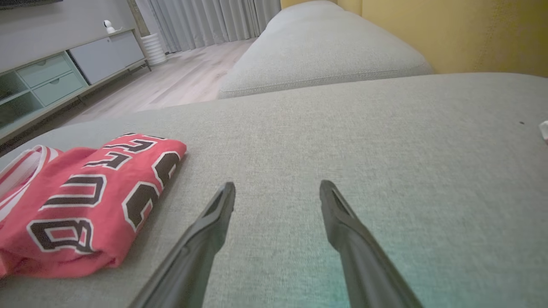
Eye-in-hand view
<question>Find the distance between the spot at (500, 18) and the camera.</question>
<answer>357 millimetres.</answer>
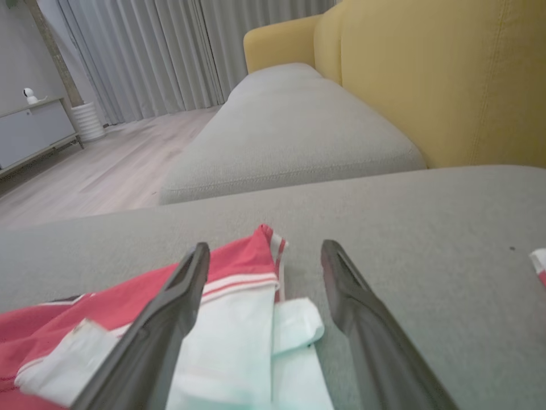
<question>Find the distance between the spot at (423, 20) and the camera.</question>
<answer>577 millimetres.</answer>
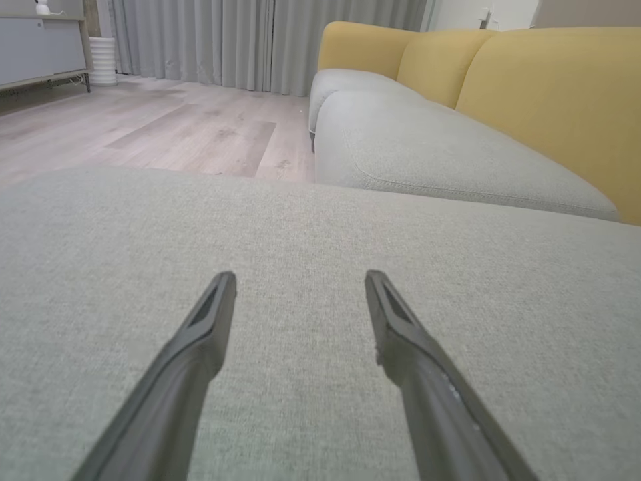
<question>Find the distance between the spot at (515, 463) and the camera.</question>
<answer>52 millimetres.</answer>
